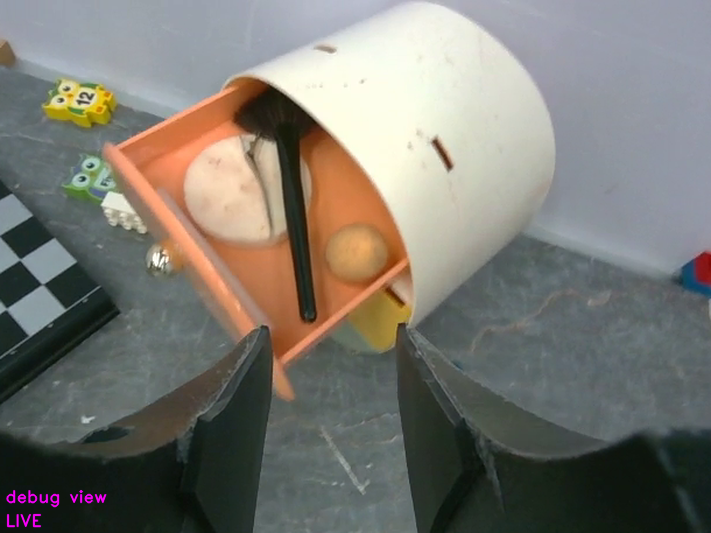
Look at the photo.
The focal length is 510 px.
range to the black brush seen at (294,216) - 0.33 metres
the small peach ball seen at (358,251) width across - 0.04 metres
